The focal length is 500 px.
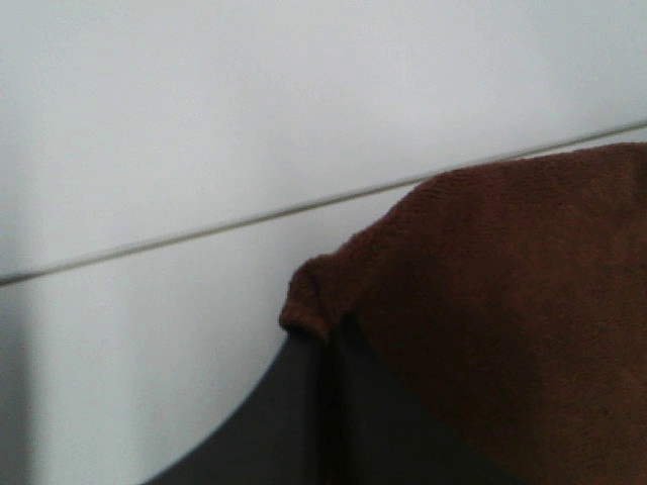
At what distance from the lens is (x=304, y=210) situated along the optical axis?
0.232 metres

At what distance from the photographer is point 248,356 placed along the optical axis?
0.205 metres

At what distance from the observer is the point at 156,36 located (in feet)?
0.898

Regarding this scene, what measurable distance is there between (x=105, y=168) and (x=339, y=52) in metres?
0.134

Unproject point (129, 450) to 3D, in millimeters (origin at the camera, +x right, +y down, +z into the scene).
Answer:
(-73, 87, 191)

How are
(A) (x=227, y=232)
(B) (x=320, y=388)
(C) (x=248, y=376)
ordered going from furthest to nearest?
(A) (x=227, y=232)
(C) (x=248, y=376)
(B) (x=320, y=388)

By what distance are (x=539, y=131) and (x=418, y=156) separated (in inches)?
2.44

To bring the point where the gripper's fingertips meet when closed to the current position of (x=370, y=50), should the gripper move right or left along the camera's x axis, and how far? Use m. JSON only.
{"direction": "right", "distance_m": 0.026}

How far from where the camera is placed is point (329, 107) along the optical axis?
0.837ft

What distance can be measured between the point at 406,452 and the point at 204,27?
0.860 ft

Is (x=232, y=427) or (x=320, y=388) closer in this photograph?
(x=232, y=427)

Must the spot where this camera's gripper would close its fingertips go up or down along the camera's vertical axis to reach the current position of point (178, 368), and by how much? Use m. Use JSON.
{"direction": "down", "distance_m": 0.028}

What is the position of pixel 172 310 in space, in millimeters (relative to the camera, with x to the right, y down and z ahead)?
(-63, 38, 213)

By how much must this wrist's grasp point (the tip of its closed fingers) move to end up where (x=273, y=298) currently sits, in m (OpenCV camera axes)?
(-0.021, 0.002, 0.094)

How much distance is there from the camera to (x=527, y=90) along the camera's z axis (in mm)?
258

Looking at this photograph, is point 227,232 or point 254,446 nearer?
point 254,446

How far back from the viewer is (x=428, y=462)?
6.3 centimetres

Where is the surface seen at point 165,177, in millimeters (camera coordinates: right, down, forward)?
(-75, -21, 239)

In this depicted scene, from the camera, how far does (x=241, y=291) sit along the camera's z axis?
0.216 meters

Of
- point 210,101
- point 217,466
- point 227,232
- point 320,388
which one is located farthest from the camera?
point 210,101

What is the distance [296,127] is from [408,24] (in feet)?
0.298

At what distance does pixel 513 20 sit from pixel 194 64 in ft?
0.576

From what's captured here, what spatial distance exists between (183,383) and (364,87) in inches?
6.54

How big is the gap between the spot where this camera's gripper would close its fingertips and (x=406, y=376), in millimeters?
42

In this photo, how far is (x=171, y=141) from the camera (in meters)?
0.247

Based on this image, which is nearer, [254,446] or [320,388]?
[254,446]

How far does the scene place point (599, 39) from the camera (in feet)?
0.892
